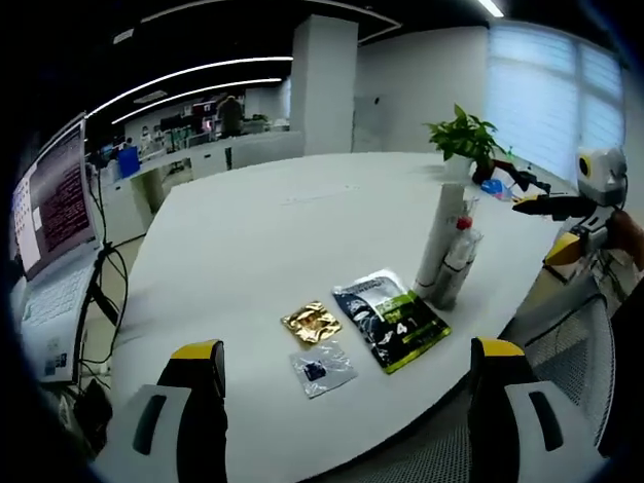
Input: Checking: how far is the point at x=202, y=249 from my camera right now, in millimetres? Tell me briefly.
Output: Seen from the camera, the point at x=202, y=249 lies at a depth of 439 millimetres.
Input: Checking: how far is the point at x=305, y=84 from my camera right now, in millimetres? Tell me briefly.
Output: Seen from the camera, the point at x=305, y=84 lies at a depth of 2188 millimetres.
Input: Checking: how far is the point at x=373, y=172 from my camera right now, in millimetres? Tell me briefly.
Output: Seen from the camera, the point at x=373, y=172 lies at a depth of 892 millimetres.
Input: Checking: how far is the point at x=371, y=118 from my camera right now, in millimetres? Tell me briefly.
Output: Seen from the camera, the point at x=371, y=118 lies at a depth of 2853 millimetres.
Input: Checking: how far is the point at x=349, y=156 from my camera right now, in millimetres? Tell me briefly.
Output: Seen from the camera, the point at x=349, y=156 lies at a depth of 1157 millimetres.
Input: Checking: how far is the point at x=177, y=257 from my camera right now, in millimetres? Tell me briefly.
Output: Seen from the camera, the point at x=177, y=257 lies at a depth of 416 millimetres.
